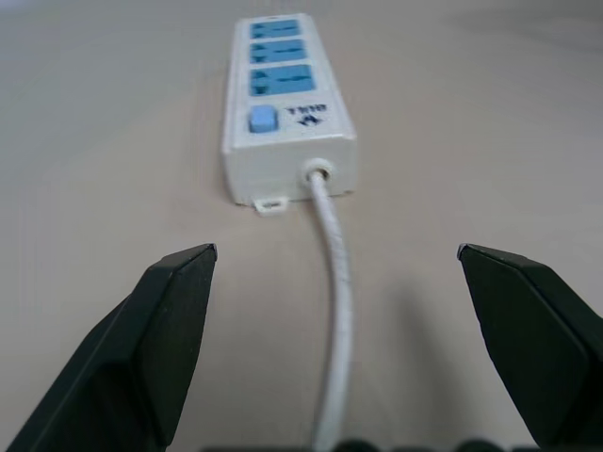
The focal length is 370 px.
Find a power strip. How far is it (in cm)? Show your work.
Location: (287, 124)
Endpoints: (224, 122), (343, 102)
Size in the image = sqrt((343 - 224)**2 + (122 - 102)**2) = 121 px
Physical size ~ 5.5 cm
Distance from the camera = focal length * physical size / size in the image = 370 * 5.5 / 121 = 16.8 cm
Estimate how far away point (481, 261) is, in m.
0.092
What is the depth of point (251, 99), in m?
0.179
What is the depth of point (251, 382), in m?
0.118
